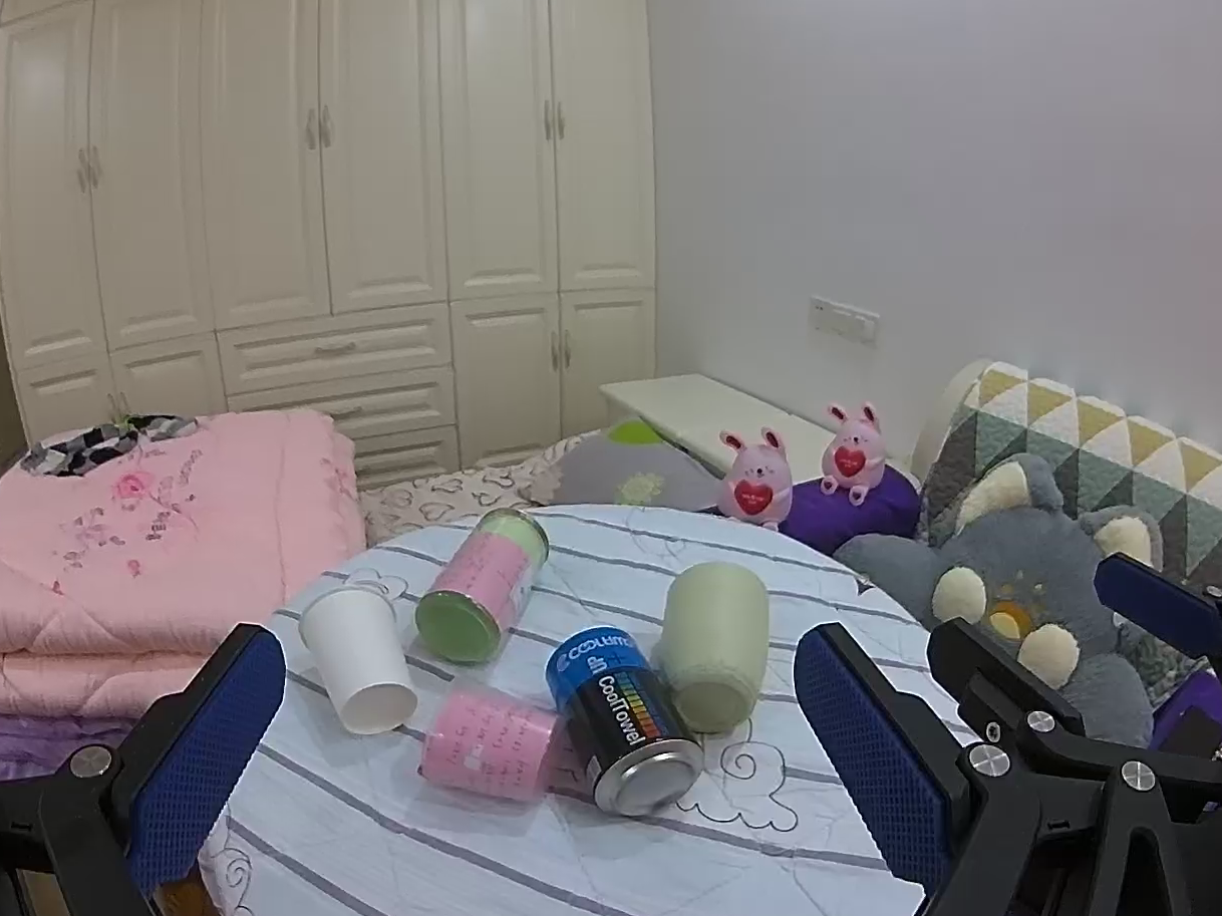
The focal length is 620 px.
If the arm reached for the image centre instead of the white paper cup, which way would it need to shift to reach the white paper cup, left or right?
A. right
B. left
B
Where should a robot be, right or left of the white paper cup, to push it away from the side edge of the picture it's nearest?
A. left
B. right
A
